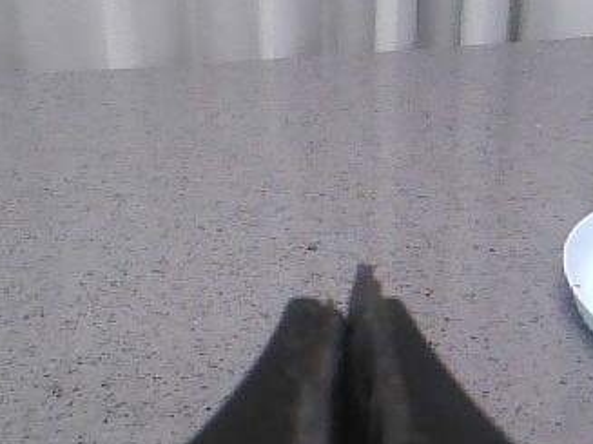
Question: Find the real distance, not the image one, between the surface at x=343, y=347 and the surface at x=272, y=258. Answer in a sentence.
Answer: The distance of the surface at x=343, y=347 from the surface at x=272, y=258 is about 14.5 inches.

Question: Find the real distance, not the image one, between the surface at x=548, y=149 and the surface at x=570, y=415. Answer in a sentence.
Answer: The distance of the surface at x=548, y=149 from the surface at x=570, y=415 is about 10.8 inches.

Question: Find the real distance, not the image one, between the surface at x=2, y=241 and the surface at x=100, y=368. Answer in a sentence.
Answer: The distance of the surface at x=2, y=241 from the surface at x=100, y=368 is about 5.5 inches.

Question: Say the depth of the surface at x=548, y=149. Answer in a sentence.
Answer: The surface at x=548, y=149 appears at a camera distance of 23.6 inches.

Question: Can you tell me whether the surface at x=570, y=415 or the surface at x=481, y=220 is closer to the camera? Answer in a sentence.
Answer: Between the surface at x=481, y=220 and the surface at x=570, y=415, the nearer to the camera turns out to be the surface at x=570, y=415.

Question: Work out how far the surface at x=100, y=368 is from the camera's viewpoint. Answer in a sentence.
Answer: The camera depth at the surface at x=100, y=368 is 15.9 inches.

